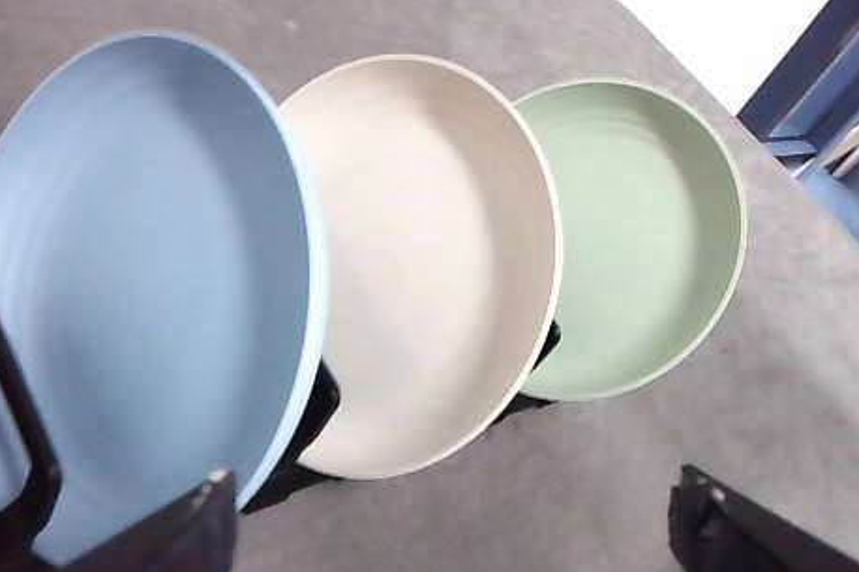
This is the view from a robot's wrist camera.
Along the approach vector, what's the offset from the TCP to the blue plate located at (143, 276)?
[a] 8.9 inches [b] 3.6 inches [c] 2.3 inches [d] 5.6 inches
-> a
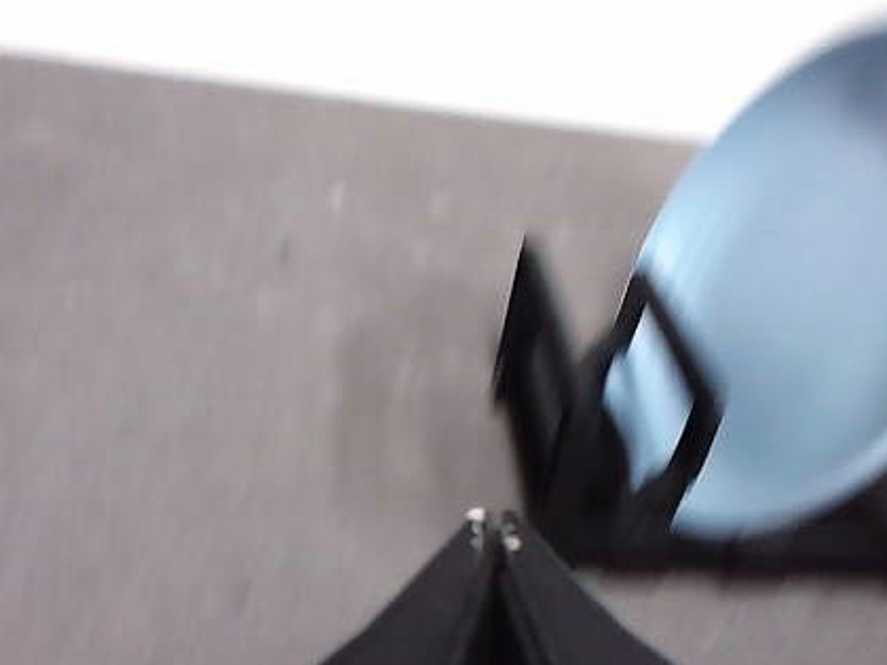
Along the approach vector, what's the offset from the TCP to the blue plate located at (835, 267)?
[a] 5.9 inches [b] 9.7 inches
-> b
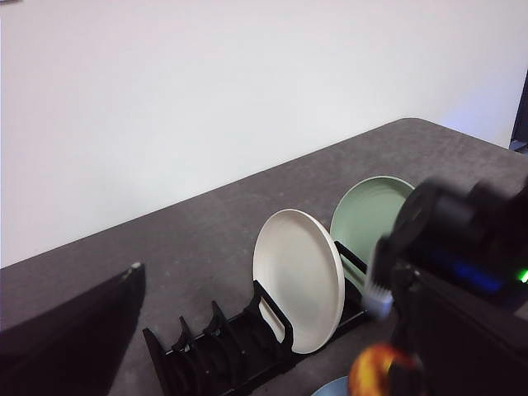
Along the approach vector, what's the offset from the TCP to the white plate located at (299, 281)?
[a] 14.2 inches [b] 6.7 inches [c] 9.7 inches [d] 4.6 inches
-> a
